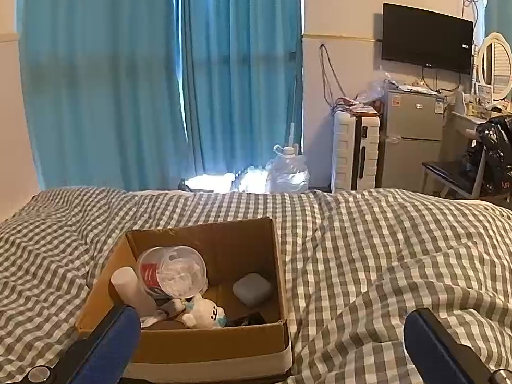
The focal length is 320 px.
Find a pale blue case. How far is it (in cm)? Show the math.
Location: (253, 288)
Endpoints: (241, 277), (265, 301)
Apparent span = √((265 − 241)² + (301 − 277)²) = 34 px
Actual span ≈ 4.9 cm
Distance from the camera = focal length × actual span / apparent span = 320 × 4.9 / 34 = 46.1 cm
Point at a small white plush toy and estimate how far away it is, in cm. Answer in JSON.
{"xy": [204, 312], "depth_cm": 36.2}
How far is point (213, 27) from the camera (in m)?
2.116
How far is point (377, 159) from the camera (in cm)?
205.5
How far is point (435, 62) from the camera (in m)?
1.957
